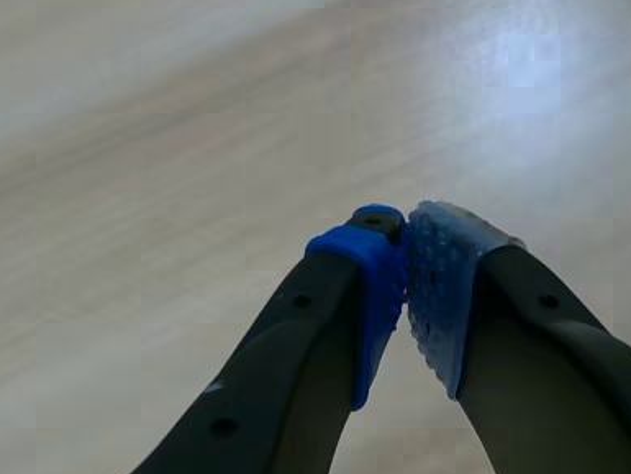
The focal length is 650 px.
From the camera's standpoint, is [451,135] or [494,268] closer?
[494,268]

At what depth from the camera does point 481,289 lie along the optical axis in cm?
10.3

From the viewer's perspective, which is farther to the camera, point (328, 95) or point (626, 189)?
point (328, 95)

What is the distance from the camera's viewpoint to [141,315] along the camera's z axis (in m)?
0.21

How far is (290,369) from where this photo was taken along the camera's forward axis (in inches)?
3.12

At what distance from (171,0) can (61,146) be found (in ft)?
0.22

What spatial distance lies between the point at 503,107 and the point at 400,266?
0.349ft

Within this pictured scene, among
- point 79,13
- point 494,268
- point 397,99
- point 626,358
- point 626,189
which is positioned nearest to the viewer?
point 626,358

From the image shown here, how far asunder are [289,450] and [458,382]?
50mm

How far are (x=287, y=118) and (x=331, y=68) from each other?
24 mm

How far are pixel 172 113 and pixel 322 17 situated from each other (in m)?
0.06

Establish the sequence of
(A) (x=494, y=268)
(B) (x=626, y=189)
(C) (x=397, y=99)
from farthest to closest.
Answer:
(C) (x=397, y=99)
(B) (x=626, y=189)
(A) (x=494, y=268)

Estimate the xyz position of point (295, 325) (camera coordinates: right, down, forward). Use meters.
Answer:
(-0.003, 0.012, 0.089)

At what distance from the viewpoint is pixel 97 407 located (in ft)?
0.67

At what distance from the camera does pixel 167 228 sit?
0.707 ft

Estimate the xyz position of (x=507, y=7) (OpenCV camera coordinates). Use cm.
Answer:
(6.6, -8.0, 21.5)

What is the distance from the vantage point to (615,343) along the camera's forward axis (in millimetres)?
81

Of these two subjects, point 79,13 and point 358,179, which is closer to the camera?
point 358,179

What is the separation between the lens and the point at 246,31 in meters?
0.23

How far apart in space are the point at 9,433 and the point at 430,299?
153mm

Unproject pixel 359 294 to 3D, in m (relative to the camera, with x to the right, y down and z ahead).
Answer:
(0.007, 0.009, 0.107)

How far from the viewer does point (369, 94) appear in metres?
0.22

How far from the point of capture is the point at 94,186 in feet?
0.73
